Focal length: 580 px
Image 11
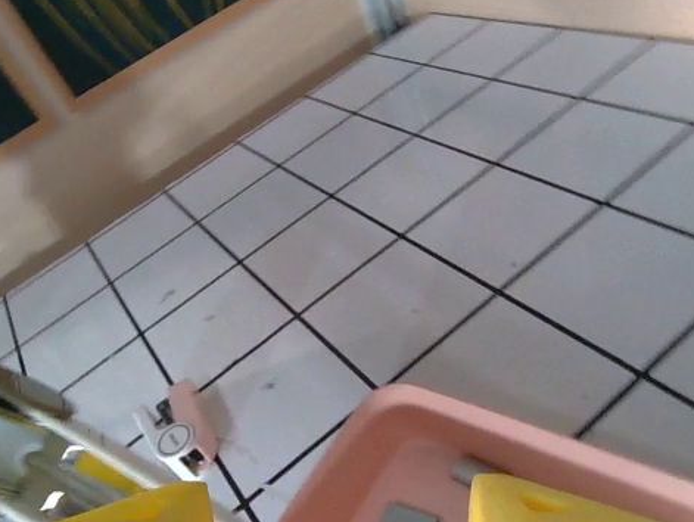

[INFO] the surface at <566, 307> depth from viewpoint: 13.6 inches
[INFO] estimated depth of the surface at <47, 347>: 19.6 inches
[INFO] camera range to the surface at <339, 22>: 30.6 inches
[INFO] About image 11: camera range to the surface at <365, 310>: 15.8 inches
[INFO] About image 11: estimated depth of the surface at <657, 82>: 18.9 inches
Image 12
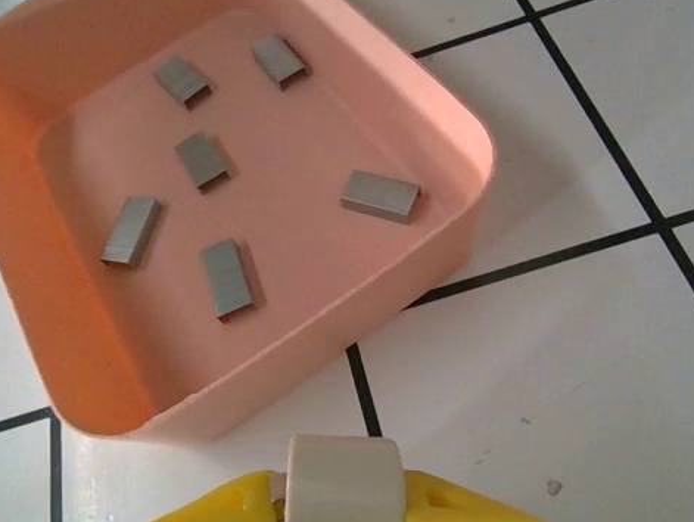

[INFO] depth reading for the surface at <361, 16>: 7.2 inches
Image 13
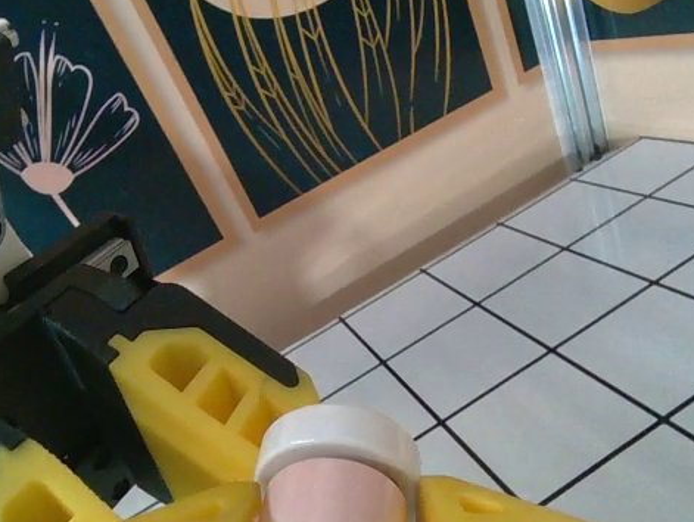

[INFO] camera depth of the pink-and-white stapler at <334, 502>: 3.0 inches
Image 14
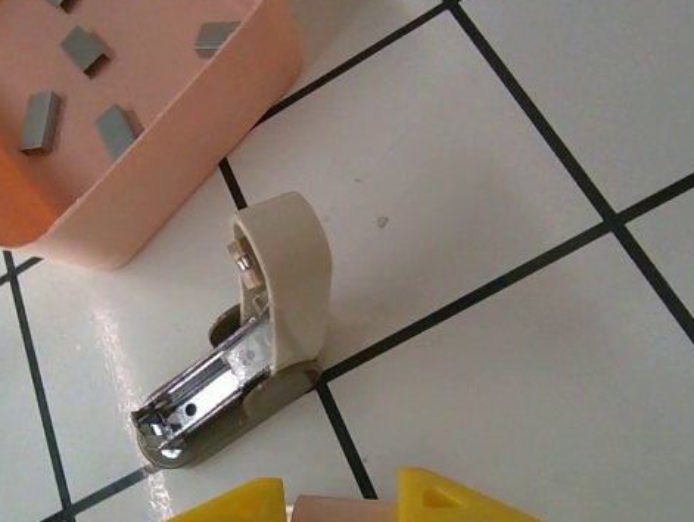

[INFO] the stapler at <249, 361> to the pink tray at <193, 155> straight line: 3.1 inches
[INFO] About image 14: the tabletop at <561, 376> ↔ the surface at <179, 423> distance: 4.5 inches
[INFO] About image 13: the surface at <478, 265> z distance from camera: 22.9 inches
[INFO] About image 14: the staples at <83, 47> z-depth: 10.0 inches
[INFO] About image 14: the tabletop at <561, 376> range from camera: 6.4 inches
